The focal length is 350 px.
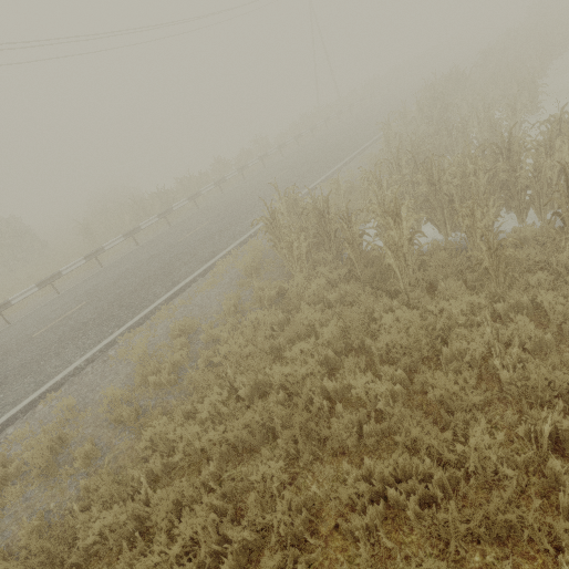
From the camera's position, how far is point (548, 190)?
6.82 metres

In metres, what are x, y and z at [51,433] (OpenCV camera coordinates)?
(-4.40, 2.79, 6.89)

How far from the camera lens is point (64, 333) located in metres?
10.4

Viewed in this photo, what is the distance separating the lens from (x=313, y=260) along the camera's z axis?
28.5 feet

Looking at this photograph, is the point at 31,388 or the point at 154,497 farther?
the point at 31,388

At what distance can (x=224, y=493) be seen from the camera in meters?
4.58

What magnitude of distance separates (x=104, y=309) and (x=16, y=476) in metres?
5.38

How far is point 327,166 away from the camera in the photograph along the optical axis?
1641 centimetres

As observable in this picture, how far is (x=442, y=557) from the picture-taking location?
338 cm

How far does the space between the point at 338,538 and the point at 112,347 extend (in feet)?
23.7

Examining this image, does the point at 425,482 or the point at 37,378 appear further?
the point at 37,378

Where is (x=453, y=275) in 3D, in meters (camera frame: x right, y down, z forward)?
(3.10, -0.19, 6.47)

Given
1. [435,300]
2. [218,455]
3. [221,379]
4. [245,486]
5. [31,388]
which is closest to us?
[245,486]

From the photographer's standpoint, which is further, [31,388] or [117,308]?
[117,308]

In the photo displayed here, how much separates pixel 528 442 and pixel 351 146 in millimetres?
17075

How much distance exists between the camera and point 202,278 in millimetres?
10738

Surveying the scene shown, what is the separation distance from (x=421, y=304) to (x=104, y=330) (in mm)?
8105

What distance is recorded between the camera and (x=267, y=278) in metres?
9.20

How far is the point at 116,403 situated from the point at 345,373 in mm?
4165

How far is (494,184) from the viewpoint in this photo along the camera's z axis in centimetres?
791

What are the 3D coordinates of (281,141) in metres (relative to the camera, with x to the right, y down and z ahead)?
(-0.22, -12.28, 29.59)

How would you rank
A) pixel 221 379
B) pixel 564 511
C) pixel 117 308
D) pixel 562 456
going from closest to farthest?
pixel 564 511 < pixel 562 456 < pixel 221 379 < pixel 117 308
